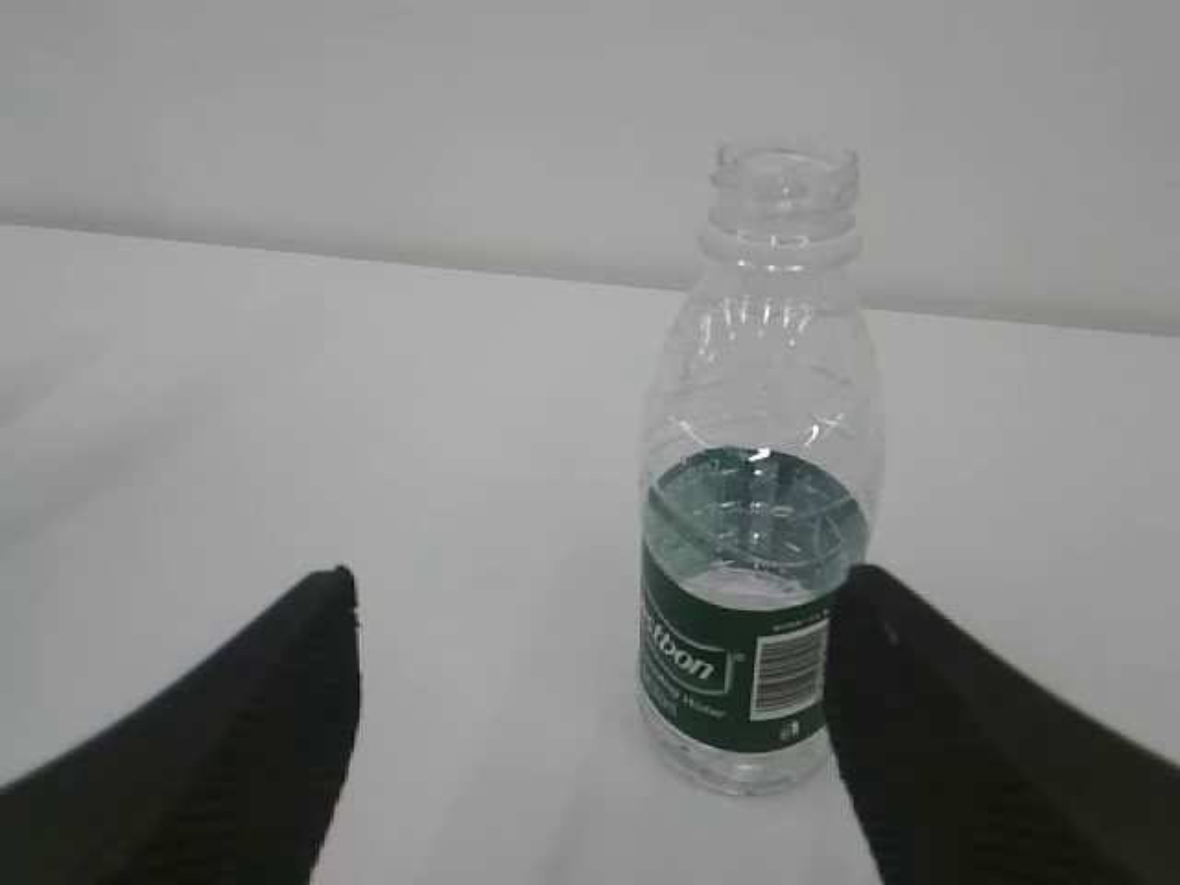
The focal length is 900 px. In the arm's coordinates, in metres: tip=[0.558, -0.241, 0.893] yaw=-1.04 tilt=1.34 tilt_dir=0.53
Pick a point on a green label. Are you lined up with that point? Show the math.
Green label: at (749, 662)
Going straight down, the gripper lands: below the image
Gap right in the image ≈ 0.041 m
Gap up in the image ≈ 0.055 m
Image right, in the arm's axes = (cos(yaw), sin(yaw)) = (cos(-1.04), sin(-1.04)) = (0.506, -0.862)
Image up, in the arm's axes = (-sin(yaw), cos(yaw)) = (0.862, 0.506)
Move = gap right × image right + gap up × image up = 0.041 × (0.506, -0.862) + 0.055 × (0.862, 0.506) = (0.068, -0.008) m
Target = tip + move = (0.558, -0.241) + (0.068, -0.008) = (0.626, -0.249) m
Distance to move = √(0.068² + (-0.008)²) = 0.068 m
Lined up (within 0.02 m)? 0.068 ≥ 0.02, so no
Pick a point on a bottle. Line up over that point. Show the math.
Bottle: at (760, 500)
Going straight down, the gripper lands: below the image
Gap right in the image ≈ 0.040 m
Gap up in the image ≈ 0.066 m
Image right, in the arm's axes = (cos(yaw), sin(yaw)) = (cos(-1.04), sin(-1.04)) = (0.506, -0.862)
Image up, in the arm's axes = (-sin(yaw), cos(yaw)) = (0.862, 0.506)
Move = gap right × image right + gap up × image up = 0.040 × (0.506, -0.862) + 0.066 × (0.862, 0.506) = (0.077, -0.001) m
Target = tip + move = (0.558, -0.241) + (0.077, -0.001) = (0.635, -0.242) m
Distance to move = √(0.077² + (-0.001)²) = 0.077 m
Lined up to begin with (within 0.02 m)? 0.077 ≥ 0.02, so no
